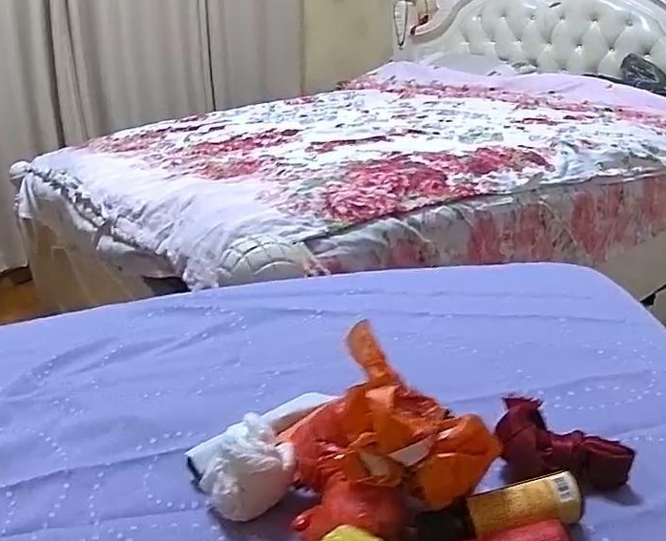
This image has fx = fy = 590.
Input: Find the distance between the white wad at x=246, y=472 and the camera.
Output: around 237 mm
Input: Identify the one closer to the camera: pixel x=262, y=463 or the floral quilt at x=380, y=161.
Output: pixel x=262, y=463
Input: Which is the more faraway one, pixel x=430, y=3 or the yellow can at x=528, y=501?
Output: pixel x=430, y=3
Input: How much is the distance from pixel x=250, y=171 to the white wad at x=246, y=472?
Output: around 739 mm
Input: Which is farther out, pixel x=444, y=272 or pixel x=590, y=209?
Output: pixel x=590, y=209
